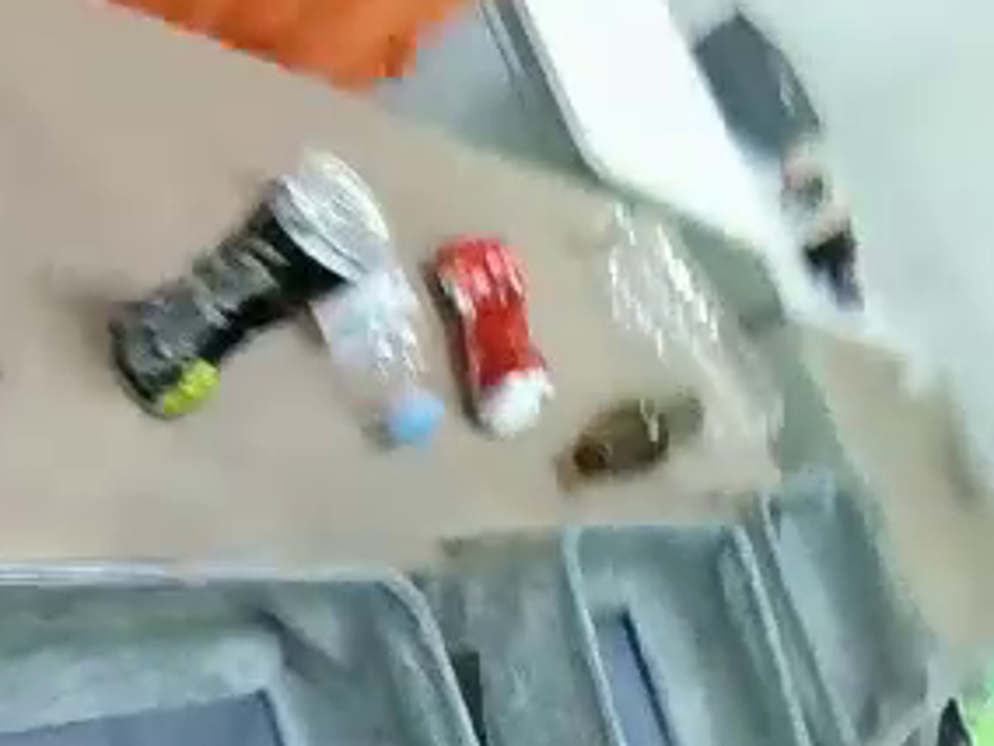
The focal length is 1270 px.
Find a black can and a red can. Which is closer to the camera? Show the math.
Black can: pixel (211, 302), depth ~ 51.1 cm
Red can: pixel (488, 327), depth ~ 78.8 cm
Depths: 51.1 < 78.8
Closer: black can
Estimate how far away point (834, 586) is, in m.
1.142
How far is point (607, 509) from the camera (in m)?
0.894
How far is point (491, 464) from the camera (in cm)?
78.1
